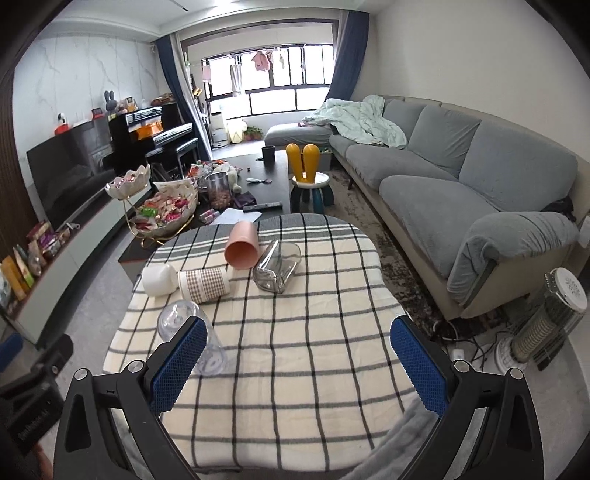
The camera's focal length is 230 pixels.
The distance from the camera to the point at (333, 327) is 0.357 m.
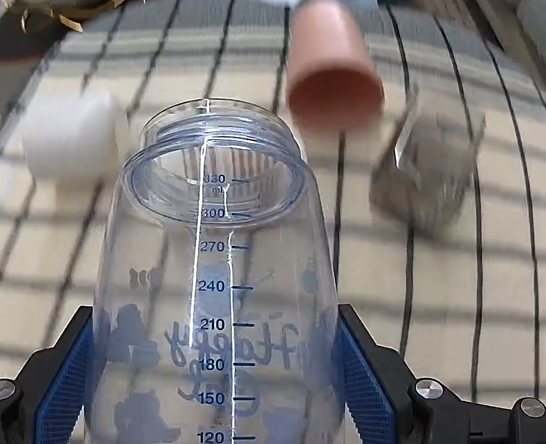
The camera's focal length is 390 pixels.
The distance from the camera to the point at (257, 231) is 0.100 m.
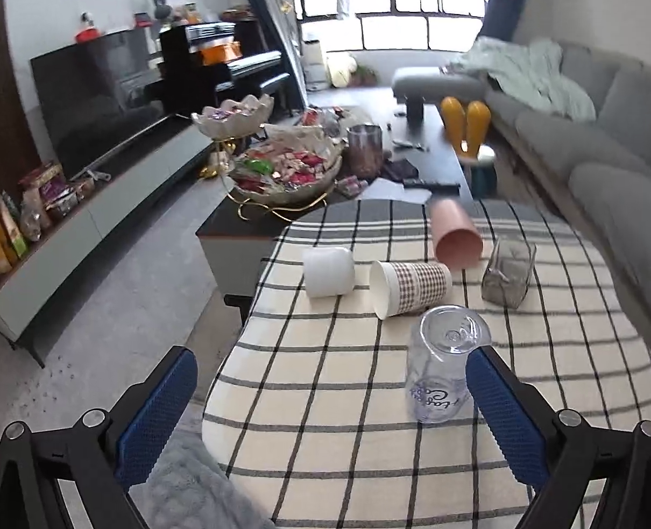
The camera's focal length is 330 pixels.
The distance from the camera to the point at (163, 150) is 1.676 m.
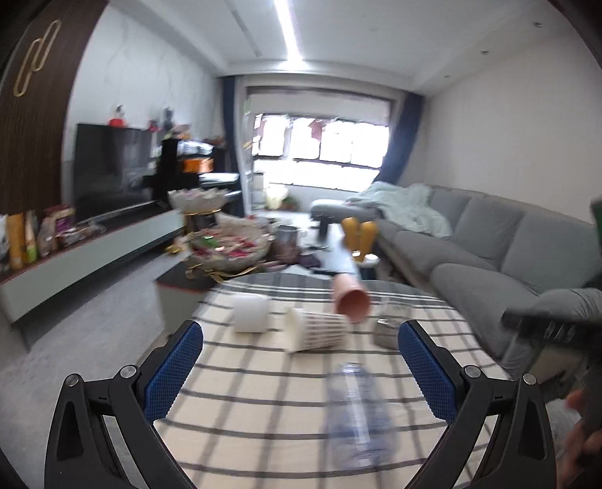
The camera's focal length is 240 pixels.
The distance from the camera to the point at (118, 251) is 1.296 m.
